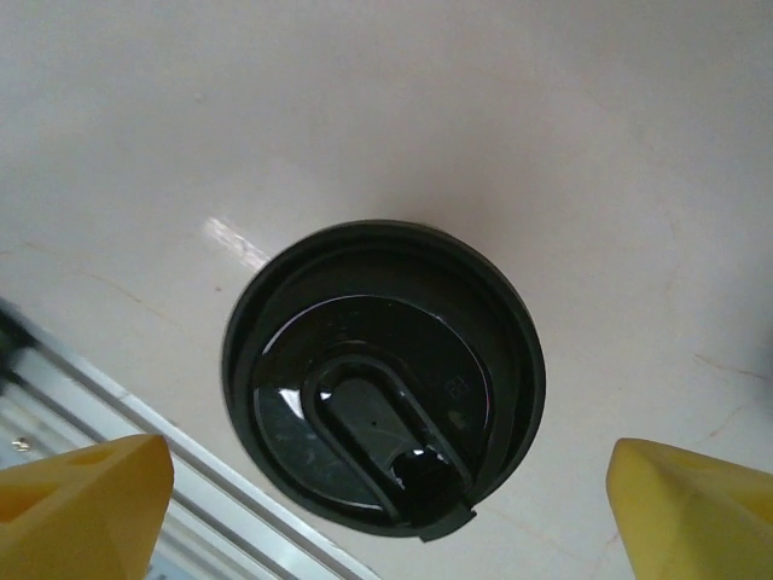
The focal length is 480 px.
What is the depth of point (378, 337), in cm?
11.2
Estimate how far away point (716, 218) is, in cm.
20.6
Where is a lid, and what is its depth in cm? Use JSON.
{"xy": [384, 367], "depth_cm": 11.1}
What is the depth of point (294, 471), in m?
0.125
